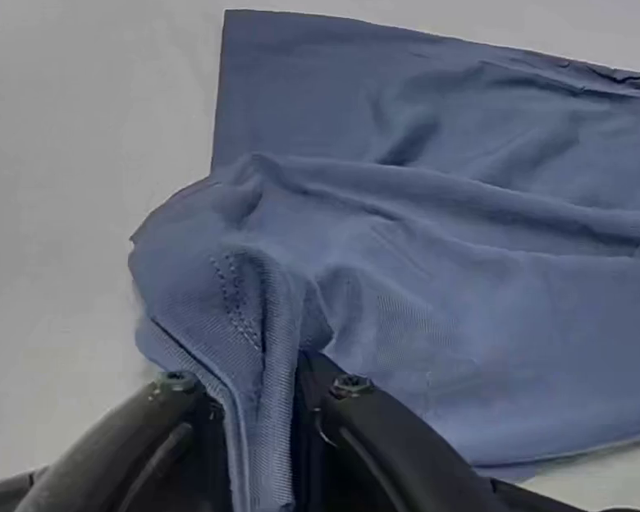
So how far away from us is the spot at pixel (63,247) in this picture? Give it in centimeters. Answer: Estimated at 18.7 cm.
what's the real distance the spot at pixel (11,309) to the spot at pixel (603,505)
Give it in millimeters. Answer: Roughly 254 mm in a straight line.
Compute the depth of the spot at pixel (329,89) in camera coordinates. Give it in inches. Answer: Somewhere near 10.7 in.
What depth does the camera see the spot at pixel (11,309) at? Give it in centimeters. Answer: Somewhere near 16.6 cm.
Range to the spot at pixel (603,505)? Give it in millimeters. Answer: The spot at pixel (603,505) sits about 156 mm away.
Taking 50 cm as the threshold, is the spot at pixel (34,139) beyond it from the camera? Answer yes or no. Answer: No
